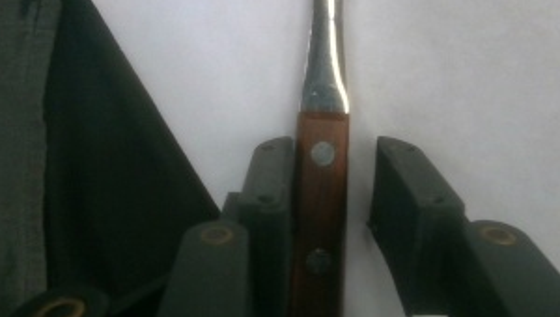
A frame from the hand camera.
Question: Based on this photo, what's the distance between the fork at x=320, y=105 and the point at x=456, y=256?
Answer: I get 45mm.

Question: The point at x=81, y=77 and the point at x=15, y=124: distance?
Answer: Around 32mm, point to point.

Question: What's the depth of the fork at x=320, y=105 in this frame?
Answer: Roughly 95mm.

